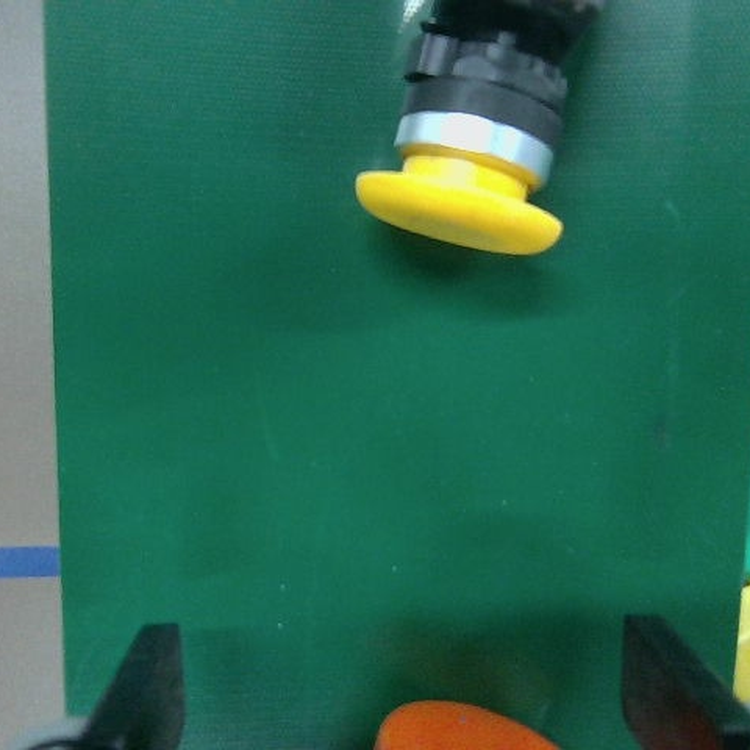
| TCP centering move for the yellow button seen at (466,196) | right 0.010 m / up 0.093 m |
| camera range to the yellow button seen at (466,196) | 0.132 m |
